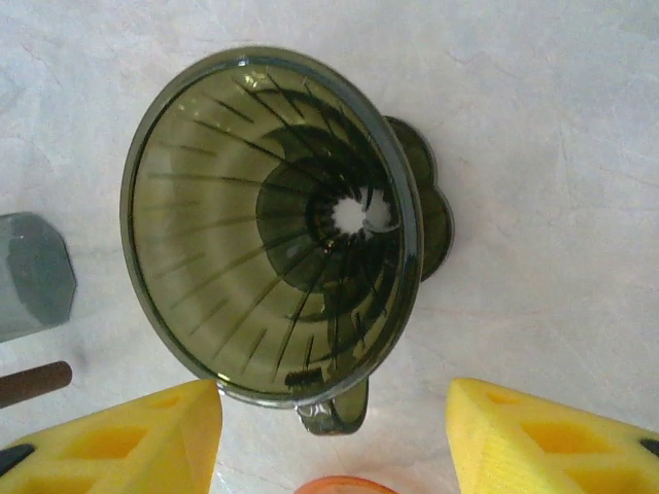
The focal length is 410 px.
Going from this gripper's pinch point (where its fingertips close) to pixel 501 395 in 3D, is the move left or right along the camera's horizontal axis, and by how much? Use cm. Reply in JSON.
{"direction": "right", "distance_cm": 3.3}

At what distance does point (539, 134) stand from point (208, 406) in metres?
0.148

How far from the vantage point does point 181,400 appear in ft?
0.259

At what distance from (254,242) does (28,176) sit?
244 millimetres

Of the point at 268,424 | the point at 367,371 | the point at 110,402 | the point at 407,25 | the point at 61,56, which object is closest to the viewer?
the point at 367,371

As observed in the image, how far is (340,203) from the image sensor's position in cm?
19.1

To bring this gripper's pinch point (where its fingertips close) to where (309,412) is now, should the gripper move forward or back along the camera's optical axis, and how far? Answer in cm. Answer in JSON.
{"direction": "forward", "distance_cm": 3.7}

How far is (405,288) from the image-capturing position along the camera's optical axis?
102 millimetres

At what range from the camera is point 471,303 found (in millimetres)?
175

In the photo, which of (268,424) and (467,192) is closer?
(467,192)

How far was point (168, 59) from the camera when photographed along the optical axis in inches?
8.91

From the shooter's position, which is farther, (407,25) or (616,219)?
(407,25)

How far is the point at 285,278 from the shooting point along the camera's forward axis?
6.58 inches

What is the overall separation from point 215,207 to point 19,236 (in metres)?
0.215

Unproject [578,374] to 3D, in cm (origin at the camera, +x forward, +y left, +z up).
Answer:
(16.1, -10.2, -5.0)

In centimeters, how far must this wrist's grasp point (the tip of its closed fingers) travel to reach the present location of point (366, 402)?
5.2

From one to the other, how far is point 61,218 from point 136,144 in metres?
0.209

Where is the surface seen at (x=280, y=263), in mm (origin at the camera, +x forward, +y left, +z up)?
(170, 18, -7)

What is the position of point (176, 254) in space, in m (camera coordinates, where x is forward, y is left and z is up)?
(0.148, 0.054, -0.002)

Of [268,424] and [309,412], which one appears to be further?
[268,424]

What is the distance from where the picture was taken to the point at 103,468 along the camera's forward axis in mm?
58

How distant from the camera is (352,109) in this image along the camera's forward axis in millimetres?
100

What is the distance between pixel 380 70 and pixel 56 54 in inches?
9.02

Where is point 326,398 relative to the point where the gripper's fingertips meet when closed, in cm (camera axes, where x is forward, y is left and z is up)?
(2.3, 0.1, -0.8)

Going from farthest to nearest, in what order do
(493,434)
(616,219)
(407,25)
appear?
(407,25) > (616,219) > (493,434)

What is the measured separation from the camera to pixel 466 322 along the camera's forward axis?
0.580ft

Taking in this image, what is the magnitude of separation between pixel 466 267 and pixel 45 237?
0.937ft
